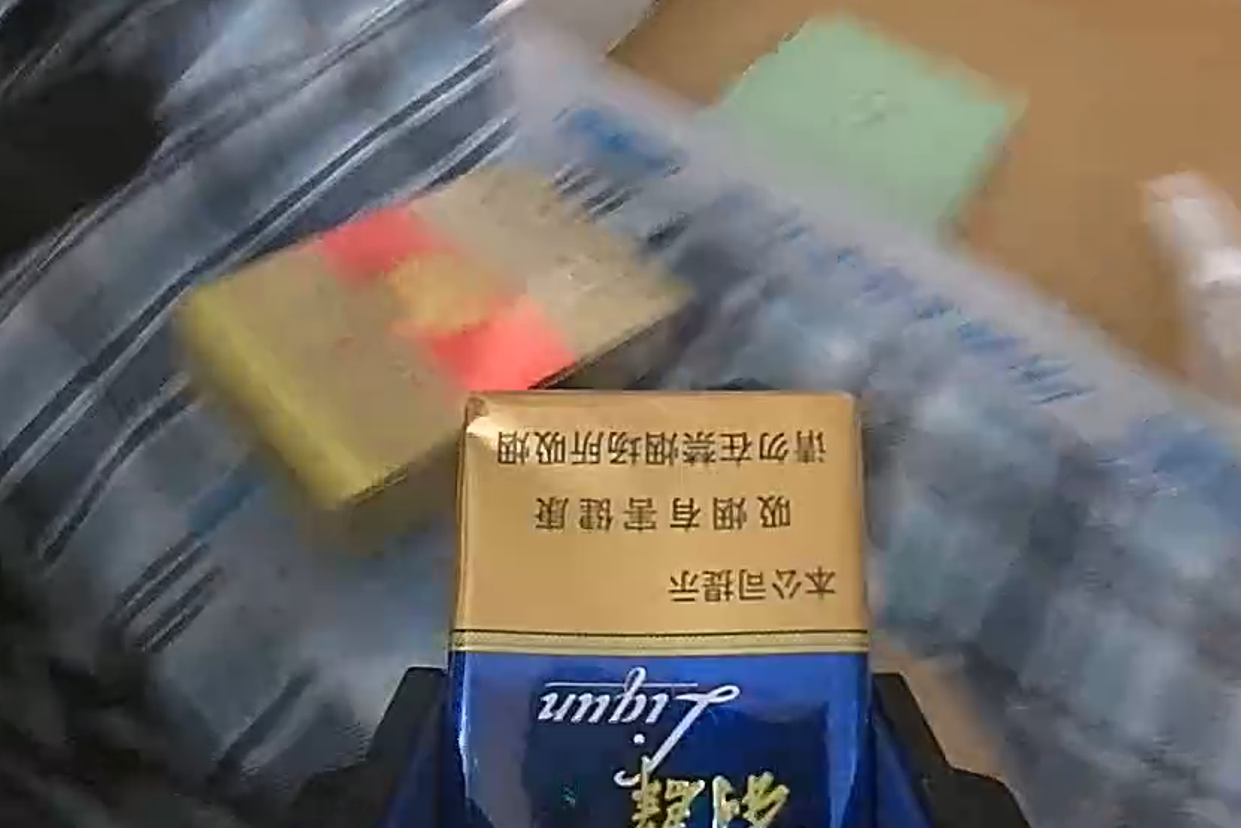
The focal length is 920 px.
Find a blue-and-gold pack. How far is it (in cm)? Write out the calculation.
Position in the image: (659, 715)
Opposite edges: (451, 726), (874, 736)
Apparent size = sqrt((874 - 451)**2 + (736 - 726)**2) = 423 px
Real size ~ 5.1 cm
Distance from the camera = focal length * real size / apparent size = 920 * 5.1 / 423 = 11.1 cm
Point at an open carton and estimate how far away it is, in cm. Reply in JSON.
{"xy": [1096, 57], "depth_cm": 26.3}
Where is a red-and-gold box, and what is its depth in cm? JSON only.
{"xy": [432, 334], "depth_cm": 16.2}
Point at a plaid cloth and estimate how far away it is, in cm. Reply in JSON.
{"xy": [1216, 685], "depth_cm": 18.0}
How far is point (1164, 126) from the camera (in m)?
0.252
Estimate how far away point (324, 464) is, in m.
0.142
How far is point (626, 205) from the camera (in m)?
0.228
